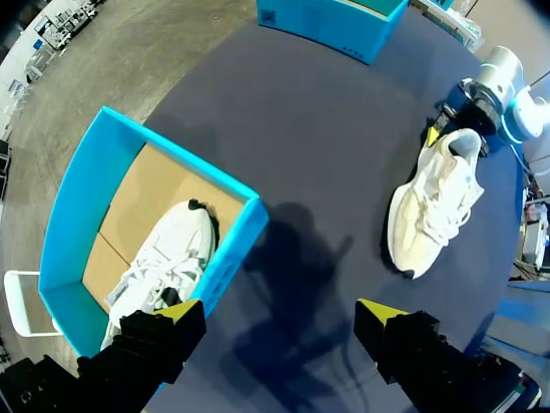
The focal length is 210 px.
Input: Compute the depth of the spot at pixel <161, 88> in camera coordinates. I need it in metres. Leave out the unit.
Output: 1.297
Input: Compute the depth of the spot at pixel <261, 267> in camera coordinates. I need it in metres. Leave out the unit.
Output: 0.314
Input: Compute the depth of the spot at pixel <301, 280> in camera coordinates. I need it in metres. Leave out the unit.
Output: 0.309
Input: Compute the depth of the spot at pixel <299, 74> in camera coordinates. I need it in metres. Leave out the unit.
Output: 0.370
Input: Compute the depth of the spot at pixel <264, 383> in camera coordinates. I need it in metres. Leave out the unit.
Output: 0.279
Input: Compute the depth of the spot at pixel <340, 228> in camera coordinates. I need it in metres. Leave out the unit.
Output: 0.320
